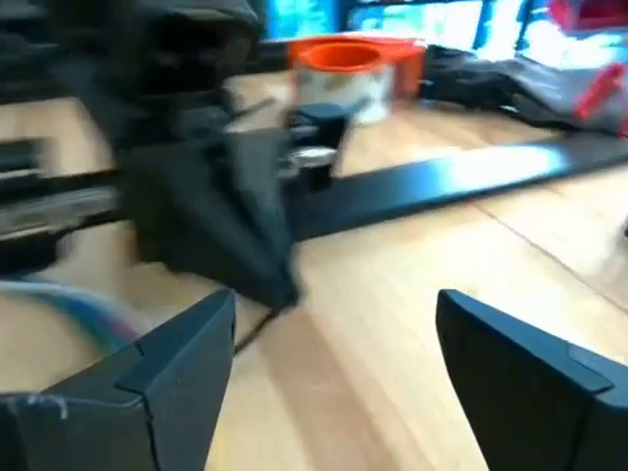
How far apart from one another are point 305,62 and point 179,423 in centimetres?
37.7

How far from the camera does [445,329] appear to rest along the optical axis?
10.1 centimetres

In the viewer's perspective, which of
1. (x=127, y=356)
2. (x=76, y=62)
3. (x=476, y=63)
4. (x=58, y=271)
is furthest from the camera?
(x=476, y=63)

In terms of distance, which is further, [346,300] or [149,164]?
[346,300]

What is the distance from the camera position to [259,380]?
177mm

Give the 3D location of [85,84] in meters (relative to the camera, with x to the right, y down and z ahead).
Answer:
(-0.107, -0.071, 0.196)

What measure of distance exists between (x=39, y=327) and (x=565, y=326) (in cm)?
25.0

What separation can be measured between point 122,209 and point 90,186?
18 millimetres

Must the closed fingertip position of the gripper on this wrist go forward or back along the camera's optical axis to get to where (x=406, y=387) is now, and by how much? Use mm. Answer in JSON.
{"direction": "forward", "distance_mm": 66}

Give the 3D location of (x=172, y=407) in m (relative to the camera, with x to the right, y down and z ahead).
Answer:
(-0.022, 0.026, 0.064)

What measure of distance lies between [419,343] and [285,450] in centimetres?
7.7

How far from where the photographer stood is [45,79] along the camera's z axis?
45.4cm

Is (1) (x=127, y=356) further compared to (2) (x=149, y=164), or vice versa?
(2) (x=149, y=164)

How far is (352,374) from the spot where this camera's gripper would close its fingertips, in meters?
0.08

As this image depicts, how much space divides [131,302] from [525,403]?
18.9 centimetres

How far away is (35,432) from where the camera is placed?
0.04 m

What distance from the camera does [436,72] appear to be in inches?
17.79

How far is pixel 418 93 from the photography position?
17.88 inches

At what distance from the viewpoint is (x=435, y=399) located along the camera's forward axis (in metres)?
0.17

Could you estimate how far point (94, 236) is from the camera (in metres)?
0.26

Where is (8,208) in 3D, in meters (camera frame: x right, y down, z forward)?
(-0.115, -0.010, 0.155)

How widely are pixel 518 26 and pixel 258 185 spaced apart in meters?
3.79

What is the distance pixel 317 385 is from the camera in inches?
6.91

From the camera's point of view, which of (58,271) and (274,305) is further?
(58,271)

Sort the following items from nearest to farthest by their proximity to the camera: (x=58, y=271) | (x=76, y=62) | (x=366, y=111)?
(x=76, y=62) → (x=58, y=271) → (x=366, y=111)

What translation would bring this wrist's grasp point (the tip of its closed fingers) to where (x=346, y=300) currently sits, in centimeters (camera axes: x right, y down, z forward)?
(0.9, 1.4, 10.7)

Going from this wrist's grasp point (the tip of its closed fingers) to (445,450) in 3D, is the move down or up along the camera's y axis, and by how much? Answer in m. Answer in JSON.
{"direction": "down", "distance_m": 0.059}
